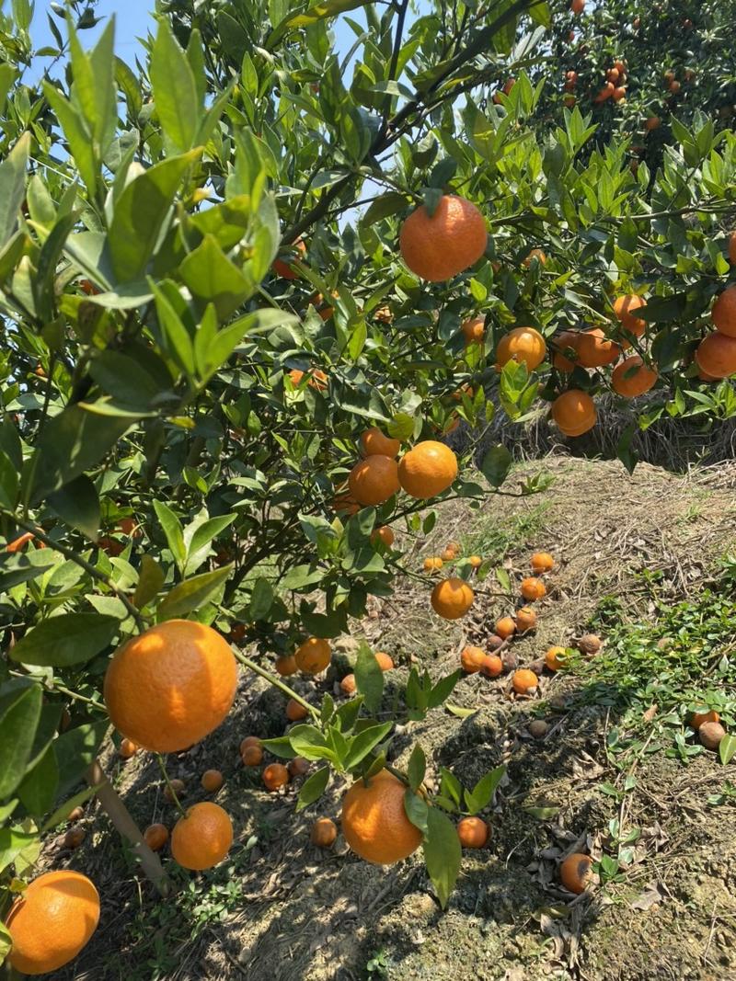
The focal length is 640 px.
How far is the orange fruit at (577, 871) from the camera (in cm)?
183.6
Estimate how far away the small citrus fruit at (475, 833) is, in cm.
204.7
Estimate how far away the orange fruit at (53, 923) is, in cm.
85.4
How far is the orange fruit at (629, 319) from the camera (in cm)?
153.3
